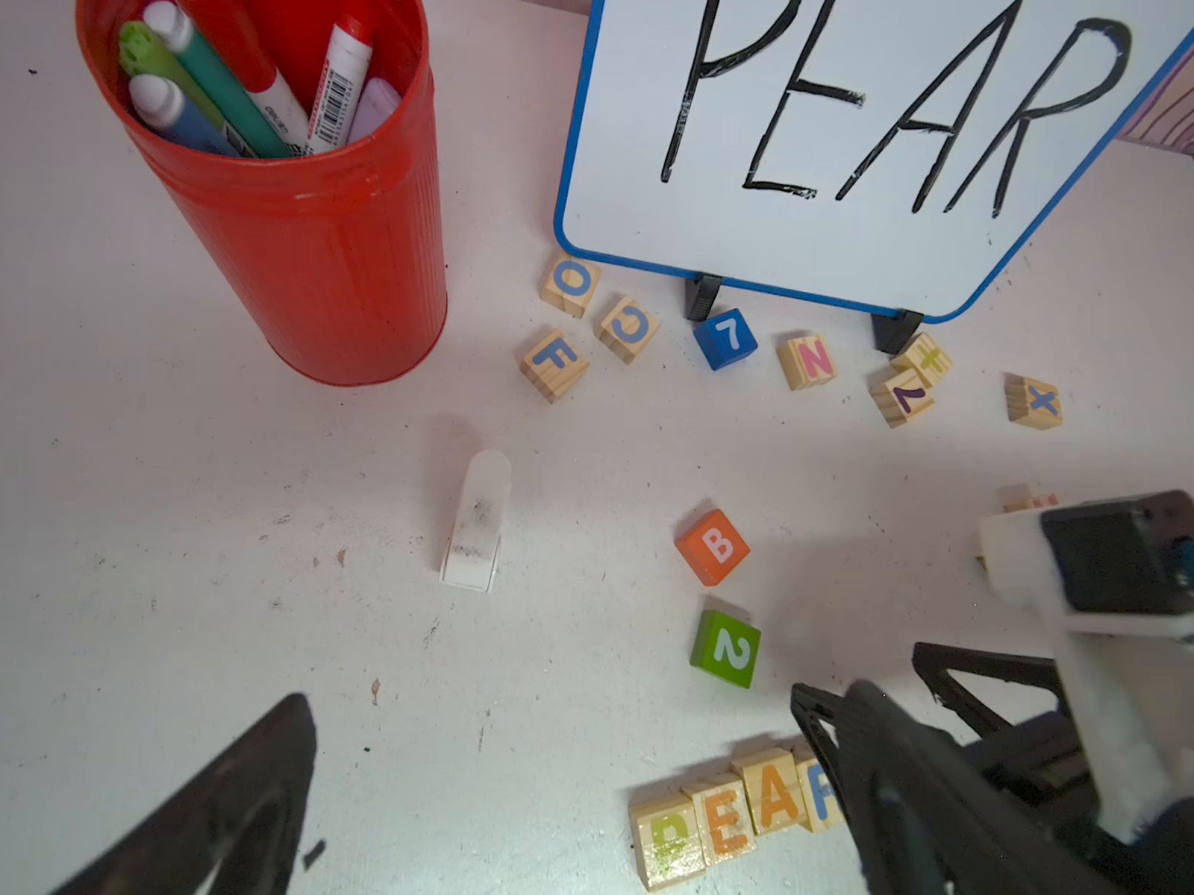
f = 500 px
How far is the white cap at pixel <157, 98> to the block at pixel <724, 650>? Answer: 0.323 m.
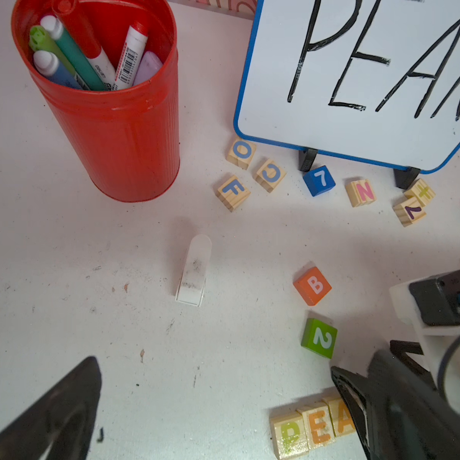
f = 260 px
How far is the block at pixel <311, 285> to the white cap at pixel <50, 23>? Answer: 0.314 m.
